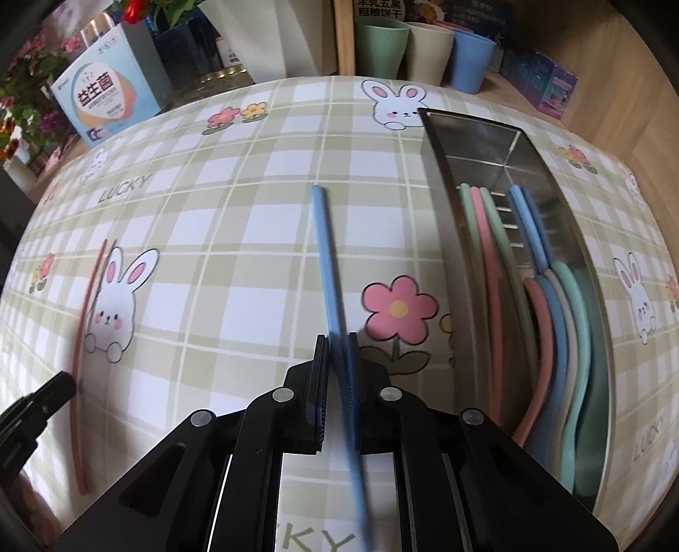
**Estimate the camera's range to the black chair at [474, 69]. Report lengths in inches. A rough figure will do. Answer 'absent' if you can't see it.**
absent

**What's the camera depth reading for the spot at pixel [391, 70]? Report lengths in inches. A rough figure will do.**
10

